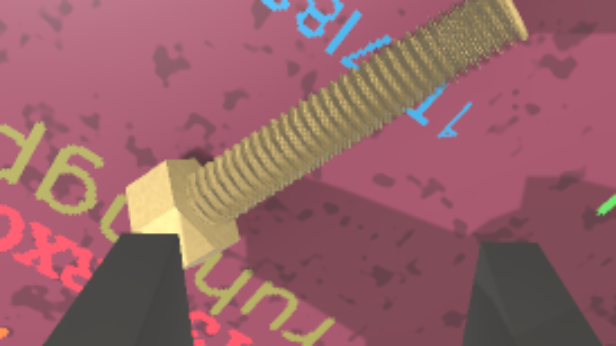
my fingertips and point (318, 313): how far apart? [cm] 4
